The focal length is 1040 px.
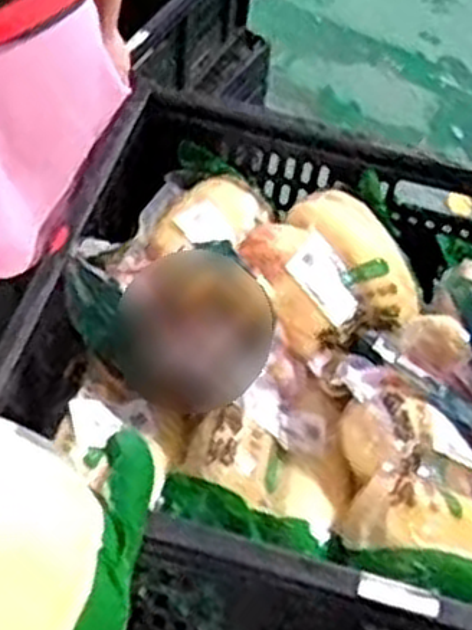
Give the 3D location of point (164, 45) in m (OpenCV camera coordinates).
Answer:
(-0.100, -0.379, 1.430)

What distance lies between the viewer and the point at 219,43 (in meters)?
1.58

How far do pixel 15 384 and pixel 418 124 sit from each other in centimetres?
152.6

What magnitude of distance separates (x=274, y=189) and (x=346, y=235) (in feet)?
0.34

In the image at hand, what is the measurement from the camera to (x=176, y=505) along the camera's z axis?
2.324 feet

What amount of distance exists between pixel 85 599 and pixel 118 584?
15 millimetres

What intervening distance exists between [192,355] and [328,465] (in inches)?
5.03

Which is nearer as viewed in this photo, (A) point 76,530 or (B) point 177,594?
(A) point 76,530

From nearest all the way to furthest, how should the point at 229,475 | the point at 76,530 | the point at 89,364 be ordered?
the point at 76,530, the point at 229,475, the point at 89,364

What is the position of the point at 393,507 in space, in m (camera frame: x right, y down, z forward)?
(0.098, 0.117, 0.683)

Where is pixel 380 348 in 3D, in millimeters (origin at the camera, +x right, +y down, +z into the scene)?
(104, 23, 768)

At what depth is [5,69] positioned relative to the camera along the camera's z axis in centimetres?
73.3

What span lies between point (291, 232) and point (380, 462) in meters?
0.19

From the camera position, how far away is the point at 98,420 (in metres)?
0.76

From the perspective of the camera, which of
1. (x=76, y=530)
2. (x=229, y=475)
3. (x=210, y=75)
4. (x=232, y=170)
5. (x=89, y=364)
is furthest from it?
(x=210, y=75)

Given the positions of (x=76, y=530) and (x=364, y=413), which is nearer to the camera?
(x=76, y=530)

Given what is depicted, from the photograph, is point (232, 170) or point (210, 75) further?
point (210, 75)

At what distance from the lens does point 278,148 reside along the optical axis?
0.89 m

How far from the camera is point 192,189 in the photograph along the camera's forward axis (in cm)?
87.6

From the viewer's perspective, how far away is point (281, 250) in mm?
791

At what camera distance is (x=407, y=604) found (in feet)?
2.05

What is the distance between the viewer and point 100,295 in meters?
0.79
